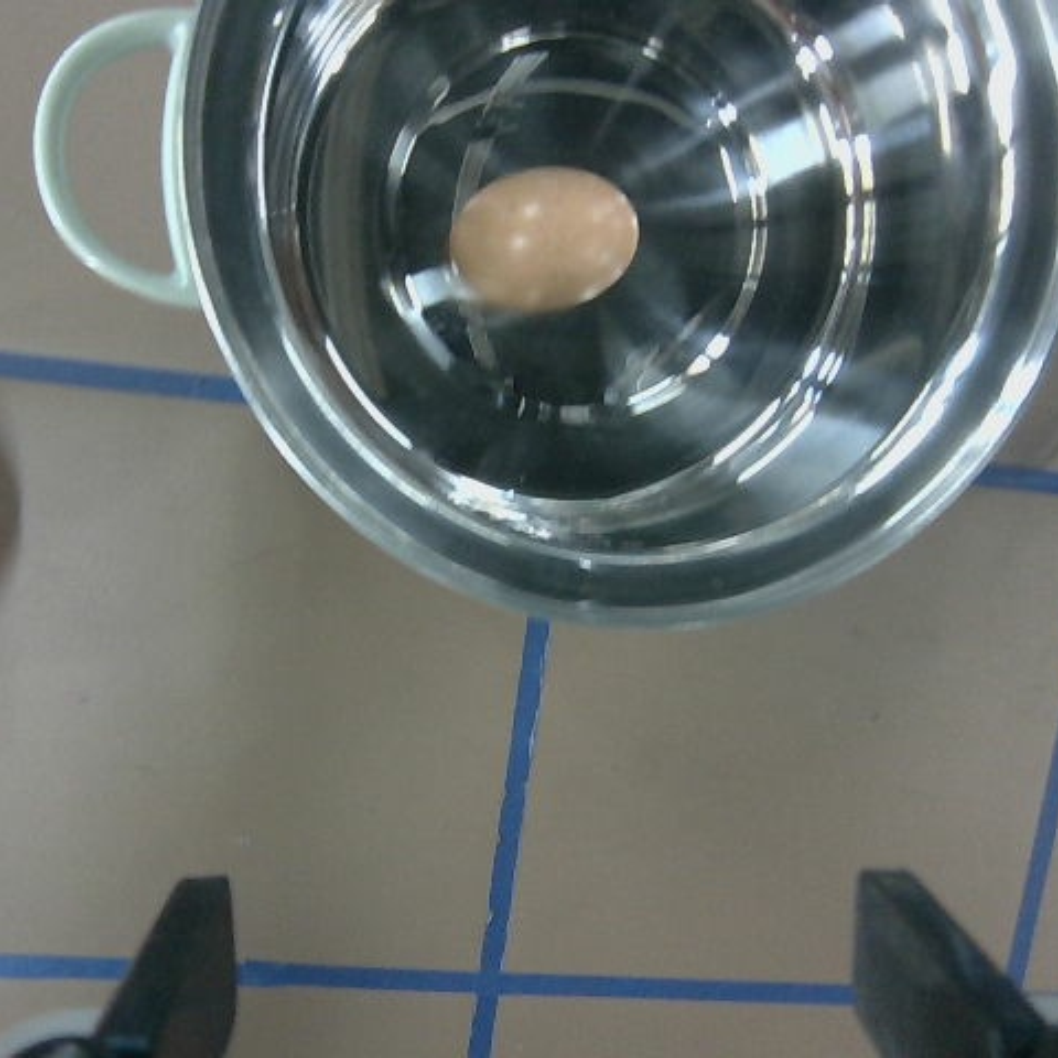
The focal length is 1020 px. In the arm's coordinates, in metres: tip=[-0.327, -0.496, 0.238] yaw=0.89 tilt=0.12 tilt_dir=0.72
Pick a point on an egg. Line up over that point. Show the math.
Egg: pixel (547, 236)
Spot straight below the gripper: (416, 608)
Offset right in the picture ≈ 0.035 m
Offset up in the picture ≈ 0.126 m
Picture right, in the arm's axes = (cos(yaw), sin(yaw)) = (cos(0.89), sin(0.89)) = (0.629, 0.777)
Picture up, in the arm's axes = (-sin(yaw), cos(yaw)) = (-0.777, 0.629)
Move = offset right * picture right + offset up * picture up = 0.035 * (0.629, 0.777) + 0.126 * (-0.777, 0.629) = (-0.076, 0.106) m
Goal = tip + move = (-0.327, -0.496) + (-0.076, 0.106) = (-0.403, -0.390) m
Length of the move = sqrt((-0.076)^2 + 0.106^2) = 0.130 m
Lined up already (within 0.02 m)? 0.130 >= 0.02, so no
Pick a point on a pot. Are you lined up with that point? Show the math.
Pot: pixel (704, 441)
Spot straight below the gripper: (416, 608)
Offset right in the picture ≈ 0.093 m
Offset up in the picture ≈ 0.064 m
Picture right, in the arm's axes = (cos(yaw), sin(yaw)) = (cos(0.89), sin(0.89)) = (0.629, 0.777)
Picture up, in the arm's axes = (-sin(yaw), cos(yaw)) = (-0.777, 0.629)
Move = offset right * picture right + offset up * picture up = 0.093 * (0.629, 0.777) + 0.064 * (-0.777, 0.629) = (0.009, 0.113) m
Goal = tip + move = (-0.327, -0.496) + (0.009, 0.113) = (-0.318, -0.383) m
Length of the move = sqrt(0.009^2 + 0.113^2) = 0.113 m
Lined up (within 0.02 m)? 0.113 >= 0.02, so no
